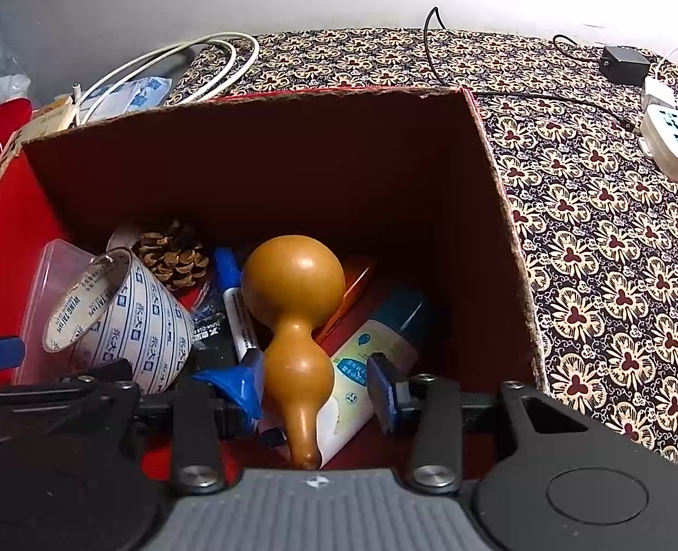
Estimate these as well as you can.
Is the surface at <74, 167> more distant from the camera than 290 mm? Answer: No
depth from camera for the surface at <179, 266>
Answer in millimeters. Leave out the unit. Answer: 250
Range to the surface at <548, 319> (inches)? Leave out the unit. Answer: 10
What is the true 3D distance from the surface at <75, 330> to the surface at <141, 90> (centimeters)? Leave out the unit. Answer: 40
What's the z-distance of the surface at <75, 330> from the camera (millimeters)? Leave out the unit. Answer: 220
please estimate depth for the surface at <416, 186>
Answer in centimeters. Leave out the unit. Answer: 23
